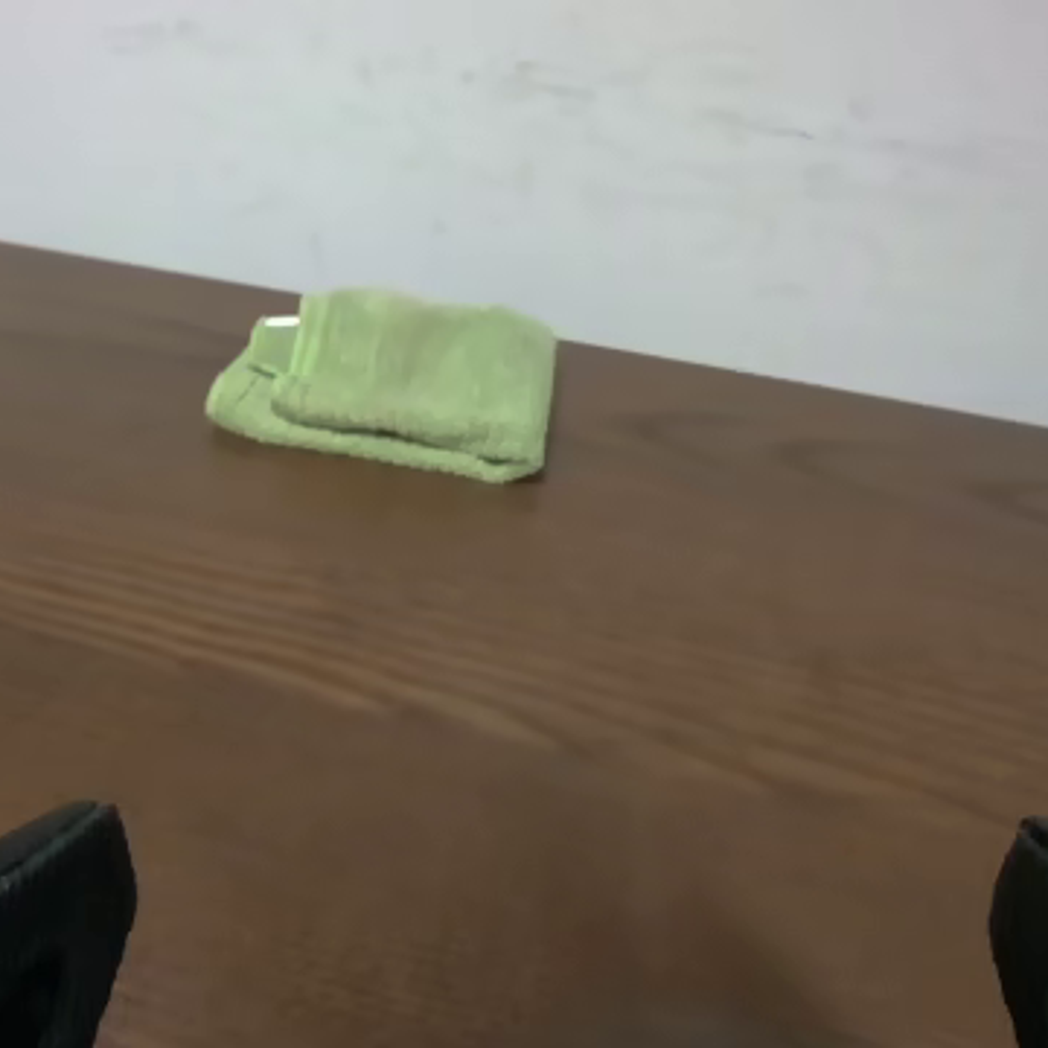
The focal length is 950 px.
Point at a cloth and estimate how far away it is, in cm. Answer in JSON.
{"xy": [406, 379], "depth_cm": 48.2}
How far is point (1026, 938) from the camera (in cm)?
9.0
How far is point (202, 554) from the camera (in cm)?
39.3
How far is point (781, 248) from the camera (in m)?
0.59
